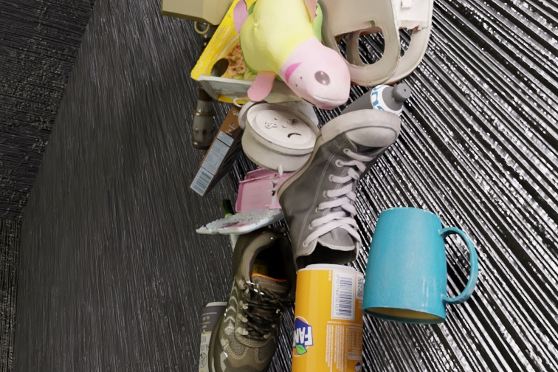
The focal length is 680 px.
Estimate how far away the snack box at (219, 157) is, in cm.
115.0
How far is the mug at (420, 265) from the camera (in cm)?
67.6
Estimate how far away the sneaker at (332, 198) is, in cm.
80.8
